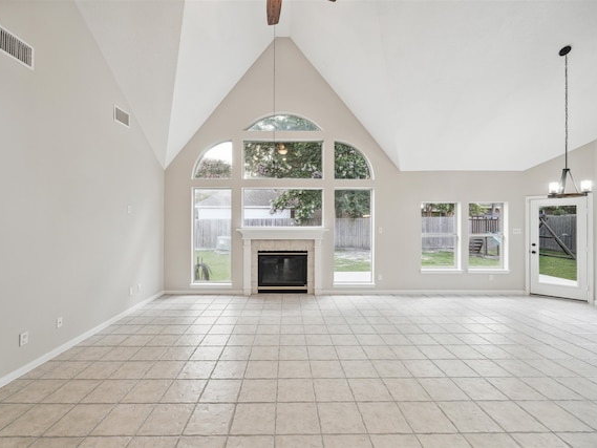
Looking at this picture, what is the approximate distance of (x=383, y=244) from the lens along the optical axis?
623 centimetres

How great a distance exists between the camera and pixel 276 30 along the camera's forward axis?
5.76 m

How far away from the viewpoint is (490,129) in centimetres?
544

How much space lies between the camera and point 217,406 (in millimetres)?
2402

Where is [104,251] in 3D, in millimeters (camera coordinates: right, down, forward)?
(-2682, 376, 4028)

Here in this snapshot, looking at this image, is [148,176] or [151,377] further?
[148,176]

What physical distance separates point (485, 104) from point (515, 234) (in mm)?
2965

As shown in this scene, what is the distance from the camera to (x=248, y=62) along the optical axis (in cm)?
581

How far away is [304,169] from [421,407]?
184 inches

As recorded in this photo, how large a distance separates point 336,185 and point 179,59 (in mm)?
3538

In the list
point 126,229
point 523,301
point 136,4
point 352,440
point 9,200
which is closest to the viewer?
point 352,440

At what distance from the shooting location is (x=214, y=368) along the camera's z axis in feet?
9.93

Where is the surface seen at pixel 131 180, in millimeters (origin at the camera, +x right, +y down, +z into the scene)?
(-2697, -694, 4728)

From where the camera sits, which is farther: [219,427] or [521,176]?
[521,176]

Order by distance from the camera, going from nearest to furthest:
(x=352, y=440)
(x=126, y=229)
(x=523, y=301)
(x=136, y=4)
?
(x=352, y=440) → (x=136, y=4) → (x=126, y=229) → (x=523, y=301)

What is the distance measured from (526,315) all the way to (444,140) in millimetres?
3234

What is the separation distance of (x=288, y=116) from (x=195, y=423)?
5465 millimetres

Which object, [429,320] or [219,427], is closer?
[219,427]

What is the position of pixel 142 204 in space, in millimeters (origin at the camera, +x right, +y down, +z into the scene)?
(-2703, -344, 5063)

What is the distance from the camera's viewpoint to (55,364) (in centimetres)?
302

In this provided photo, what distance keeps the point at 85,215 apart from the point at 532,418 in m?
4.91

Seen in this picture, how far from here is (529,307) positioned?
17.7 ft

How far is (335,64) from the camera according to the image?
5.40 meters
